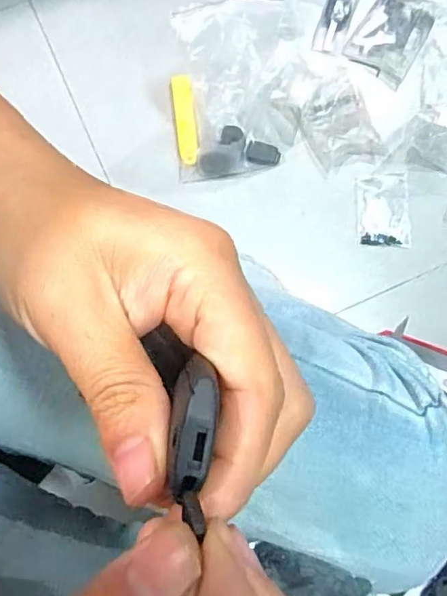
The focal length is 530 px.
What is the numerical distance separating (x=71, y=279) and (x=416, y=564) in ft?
0.683

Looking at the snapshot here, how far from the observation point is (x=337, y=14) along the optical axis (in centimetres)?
72.8

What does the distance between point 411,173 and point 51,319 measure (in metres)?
0.678

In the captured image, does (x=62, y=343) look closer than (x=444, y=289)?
Yes

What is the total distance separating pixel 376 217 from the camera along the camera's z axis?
696 millimetres

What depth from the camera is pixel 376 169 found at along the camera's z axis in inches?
27.90

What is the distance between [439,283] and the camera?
2.272 feet

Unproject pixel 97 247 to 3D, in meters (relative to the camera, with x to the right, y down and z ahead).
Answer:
(-0.032, -0.013, 0.134)

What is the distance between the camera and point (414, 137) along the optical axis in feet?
2.219

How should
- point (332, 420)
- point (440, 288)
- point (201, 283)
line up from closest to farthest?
point (201, 283) < point (332, 420) < point (440, 288)

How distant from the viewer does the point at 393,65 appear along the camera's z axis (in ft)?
2.403

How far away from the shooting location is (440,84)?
2.402 feet

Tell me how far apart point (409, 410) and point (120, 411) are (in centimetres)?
17.5

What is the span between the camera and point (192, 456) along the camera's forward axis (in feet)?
0.369

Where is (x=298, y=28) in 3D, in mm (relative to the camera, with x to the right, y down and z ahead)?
(105, -381, 740)

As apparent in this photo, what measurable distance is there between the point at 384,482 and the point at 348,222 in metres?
0.500

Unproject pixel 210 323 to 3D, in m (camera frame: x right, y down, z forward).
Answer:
(-0.003, 0.006, 0.126)

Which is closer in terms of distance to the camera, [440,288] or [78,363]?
[78,363]

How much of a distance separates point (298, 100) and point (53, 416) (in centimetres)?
58.6

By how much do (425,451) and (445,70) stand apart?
65.7 cm

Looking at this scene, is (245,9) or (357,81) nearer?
(245,9)

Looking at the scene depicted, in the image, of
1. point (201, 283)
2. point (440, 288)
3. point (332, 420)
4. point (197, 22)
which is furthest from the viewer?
point (440, 288)

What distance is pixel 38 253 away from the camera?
0.135 metres
